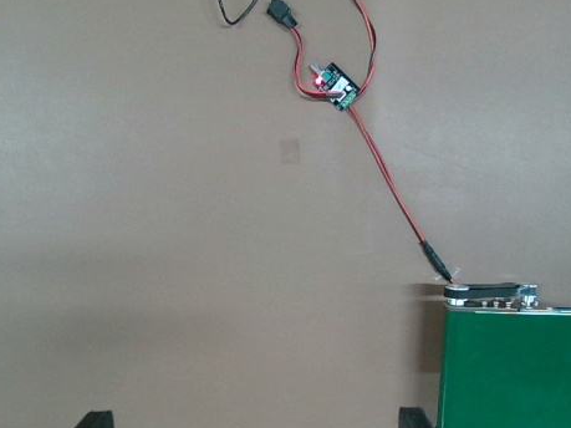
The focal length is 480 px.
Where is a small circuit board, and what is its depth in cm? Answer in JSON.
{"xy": [331, 80], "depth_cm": 57.4}
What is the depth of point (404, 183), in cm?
59.9
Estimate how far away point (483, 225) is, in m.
0.61
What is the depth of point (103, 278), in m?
0.60
